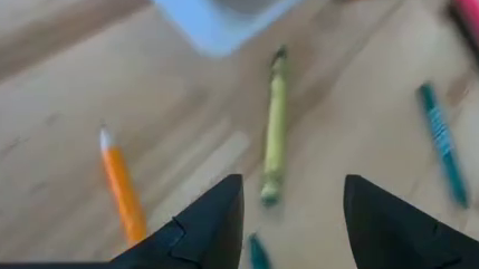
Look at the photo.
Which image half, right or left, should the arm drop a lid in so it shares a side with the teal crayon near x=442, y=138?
Right

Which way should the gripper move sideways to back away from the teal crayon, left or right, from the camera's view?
Left

